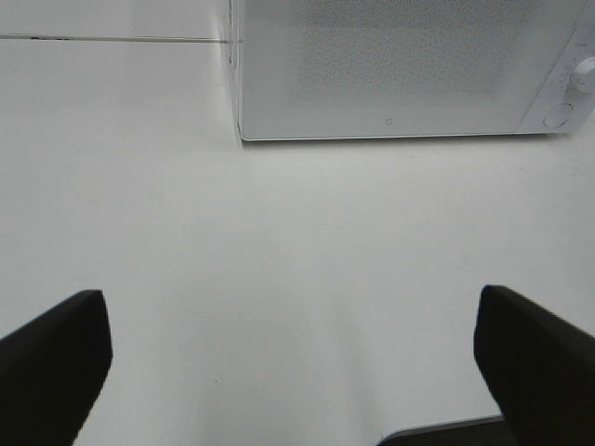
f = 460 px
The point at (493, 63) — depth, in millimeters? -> 479 millimeters.
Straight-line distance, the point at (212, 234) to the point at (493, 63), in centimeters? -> 33.6 centimeters.
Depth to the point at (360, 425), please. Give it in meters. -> 0.336 meters.
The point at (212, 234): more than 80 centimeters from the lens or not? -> No.
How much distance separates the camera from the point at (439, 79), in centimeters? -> 48.4 centimeters.
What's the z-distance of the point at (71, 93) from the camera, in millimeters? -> 567 millimeters.
